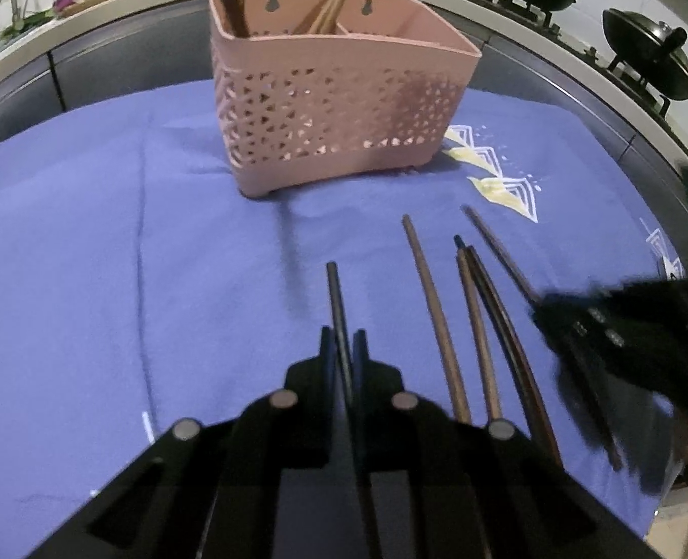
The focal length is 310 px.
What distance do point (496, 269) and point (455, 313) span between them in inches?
2.03

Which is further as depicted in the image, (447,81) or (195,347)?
(447,81)

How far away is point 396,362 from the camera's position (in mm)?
152

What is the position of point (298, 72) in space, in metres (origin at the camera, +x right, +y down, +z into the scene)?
(-0.022, -0.098, 0.124)

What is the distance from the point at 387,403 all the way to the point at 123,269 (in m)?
0.16

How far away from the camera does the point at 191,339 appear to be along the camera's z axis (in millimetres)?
138

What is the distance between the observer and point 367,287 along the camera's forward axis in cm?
17.1

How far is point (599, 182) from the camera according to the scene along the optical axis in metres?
0.32

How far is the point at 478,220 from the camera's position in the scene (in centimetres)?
21.4

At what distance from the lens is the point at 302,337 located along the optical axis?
150 mm

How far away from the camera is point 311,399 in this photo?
0.272ft

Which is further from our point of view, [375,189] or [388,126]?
[375,189]

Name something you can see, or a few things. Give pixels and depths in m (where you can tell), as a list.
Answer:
- blue cloth (82, 250): 0.145 m
- black chopstick (336, 291): 0.163 m
- sink tap (14, 7)
- pink perforated basket (336, 98): 0.146 m

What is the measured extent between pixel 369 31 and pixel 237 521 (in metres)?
0.28

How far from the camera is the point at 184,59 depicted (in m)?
0.44

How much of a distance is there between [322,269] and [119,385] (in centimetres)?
12.5

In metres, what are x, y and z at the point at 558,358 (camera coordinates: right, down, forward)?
(0.143, 0.054, 0.169)
